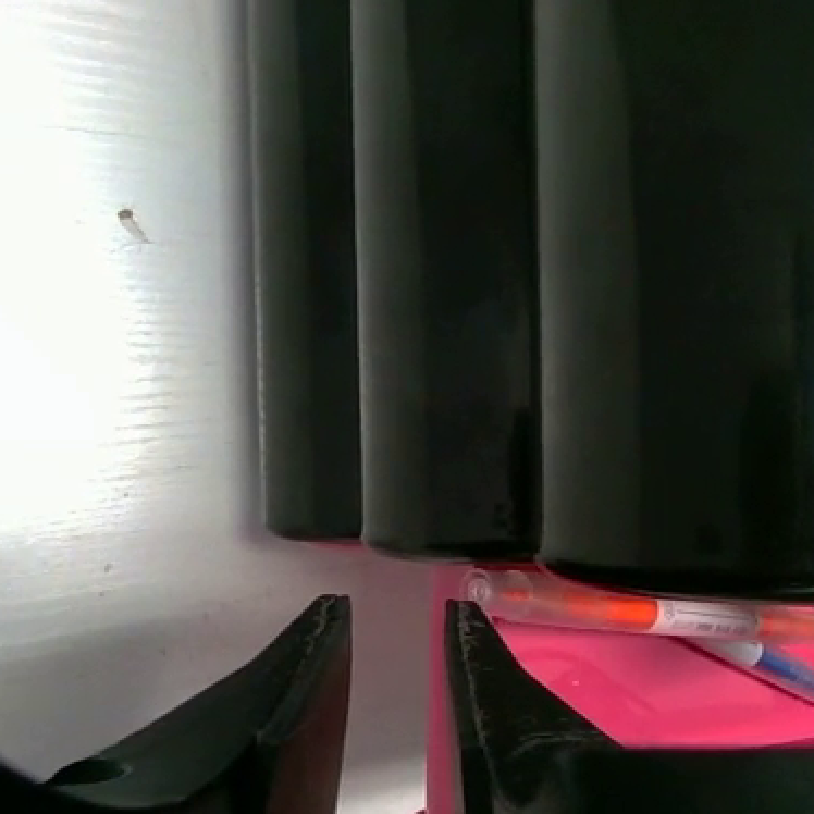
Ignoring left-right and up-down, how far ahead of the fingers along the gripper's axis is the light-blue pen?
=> About 0.036m
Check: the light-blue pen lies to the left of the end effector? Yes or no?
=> No
